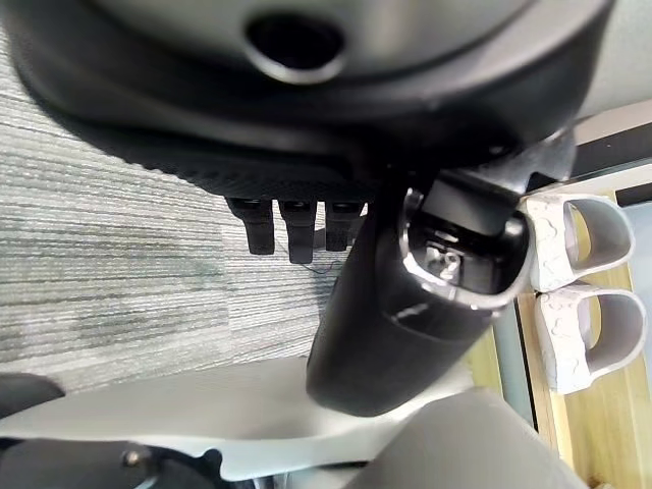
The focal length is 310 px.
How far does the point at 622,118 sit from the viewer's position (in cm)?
21.9

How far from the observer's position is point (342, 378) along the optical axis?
0.086 m

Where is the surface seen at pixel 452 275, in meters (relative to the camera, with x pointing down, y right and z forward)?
(0.004, 0.023, 0.061)

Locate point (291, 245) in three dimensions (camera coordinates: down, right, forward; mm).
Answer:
(-6, -26, 166)

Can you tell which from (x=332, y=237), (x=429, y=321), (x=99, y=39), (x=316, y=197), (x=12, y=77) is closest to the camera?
(x=99, y=39)

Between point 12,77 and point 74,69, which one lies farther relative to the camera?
point 12,77

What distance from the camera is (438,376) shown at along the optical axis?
0.257ft

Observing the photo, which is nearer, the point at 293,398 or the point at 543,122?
the point at 543,122

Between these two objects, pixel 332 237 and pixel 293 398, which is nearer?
pixel 293 398

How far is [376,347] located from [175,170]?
5.9 cm

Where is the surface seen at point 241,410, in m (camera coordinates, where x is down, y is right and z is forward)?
(0.053, -0.034, 0.107)

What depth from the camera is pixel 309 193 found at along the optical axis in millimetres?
84

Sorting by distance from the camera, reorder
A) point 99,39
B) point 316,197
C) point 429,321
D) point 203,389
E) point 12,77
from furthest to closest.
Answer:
point 12,77, point 203,389, point 316,197, point 429,321, point 99,39

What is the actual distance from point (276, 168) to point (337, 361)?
0.053m

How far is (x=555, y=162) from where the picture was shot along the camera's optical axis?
0.060m

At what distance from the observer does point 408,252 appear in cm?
6.0

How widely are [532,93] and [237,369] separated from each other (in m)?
0.138

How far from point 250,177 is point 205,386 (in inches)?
3.57

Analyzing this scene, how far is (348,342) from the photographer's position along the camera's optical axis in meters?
0.078

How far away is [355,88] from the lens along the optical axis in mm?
45

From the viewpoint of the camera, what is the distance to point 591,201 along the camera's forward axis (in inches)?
11.55

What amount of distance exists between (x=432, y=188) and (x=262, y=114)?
0.115 feet

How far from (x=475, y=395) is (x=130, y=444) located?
0.100 meters
